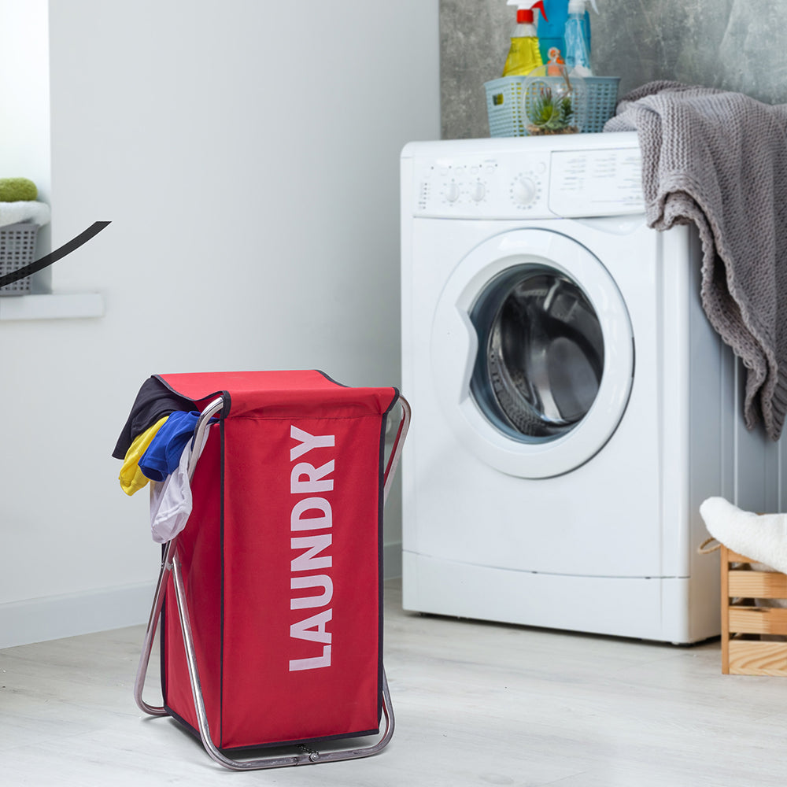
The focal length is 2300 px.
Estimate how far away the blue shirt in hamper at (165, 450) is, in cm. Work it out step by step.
Endpoints: (193, 411), (150, 479)
Real size ~ 10.8 cm
Size in the image = sqrt((193 - 150)**2 + (479 - 411)**2) = 80 px
Depth = focal length * real size / size in the image = 2300 * 10.8 / 80 = 310.5 cm
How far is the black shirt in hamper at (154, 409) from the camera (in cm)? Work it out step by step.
Endpoints: (112, 456), (194, 402)
Real size ~ 13.9 cm
Size in the image = sqrt((194 - 112)**2 + (456 - 402)**2) = 98 px
Depth = focal length * real size / size in the image = 2300 * 13.9 / 98 = 326.2 cm
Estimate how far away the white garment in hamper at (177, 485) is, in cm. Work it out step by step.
Endpoints: (208, 425), (157, 542)
Real size ~ 16.5 cm
Size in the image = sqrt((208 - 157)**2 + (542 - 425)**2) = 128 px
Depth = focal length * real size / size in the image = 2300 * 16.5 / 128 = 296.5 cm
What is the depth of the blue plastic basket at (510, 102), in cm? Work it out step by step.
Endpoints: (487, 108), (617, 101)
Real size ~ 27.6 cm
Size in the image = sqrt((617 - 487)**2 + (108 - 101)**2) = 130 px
Depth = focal length * real size / size in the image = 2300 * 27.6 / 130 = 488.3 cm
